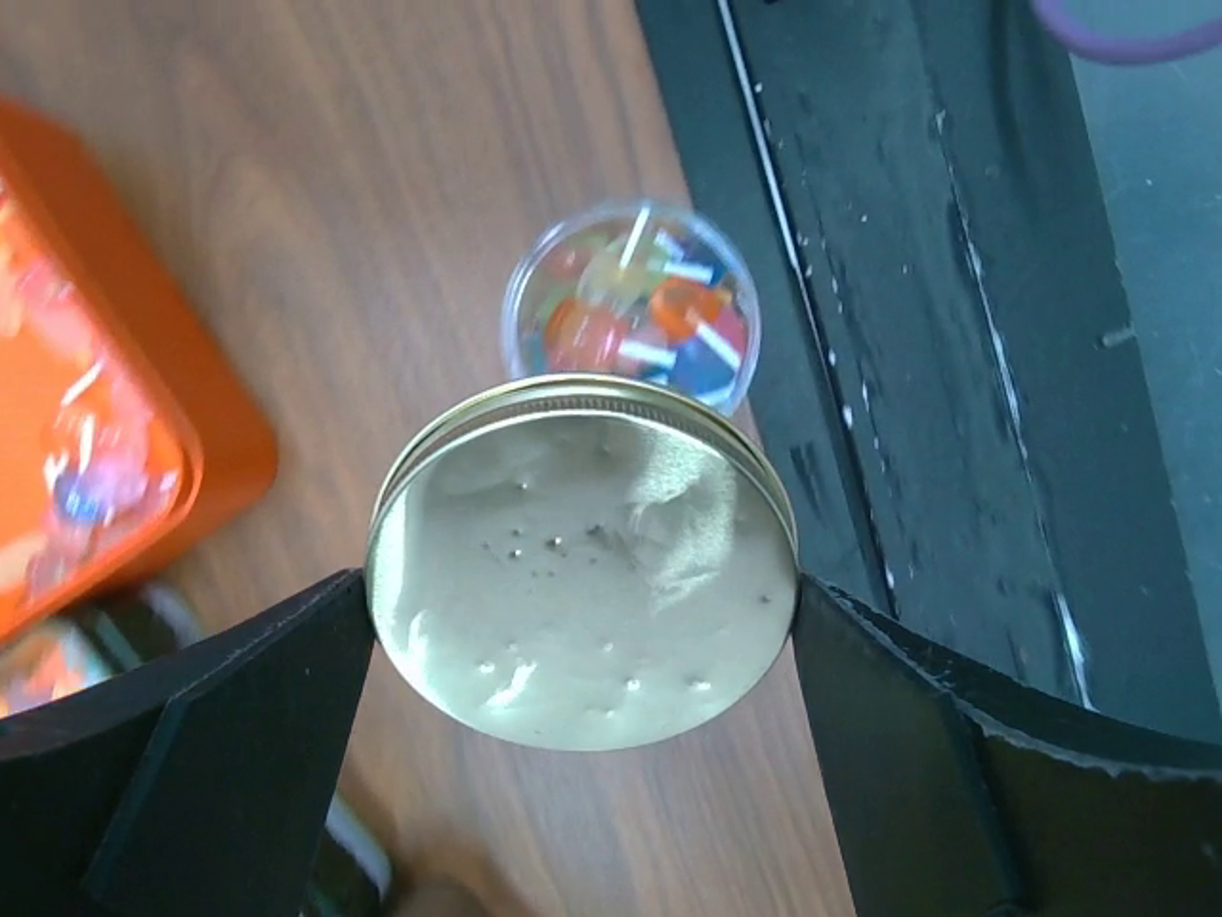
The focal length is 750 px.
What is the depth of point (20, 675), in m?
0.27
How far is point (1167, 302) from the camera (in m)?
0.28
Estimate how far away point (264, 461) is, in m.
0.30
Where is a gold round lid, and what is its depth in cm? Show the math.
Position in the image: (583, 558)
Edge pixels: (367, 562), (795, 562)
Apparent span = 795 - 367 = 428 px
Actual span: about 7.3 cm
Distance = focal length * actual span / apparent span = 750 * 7.3 / 428 = 12.8 cm
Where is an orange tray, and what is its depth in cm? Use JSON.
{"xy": [111, 348], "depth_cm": 24.8}
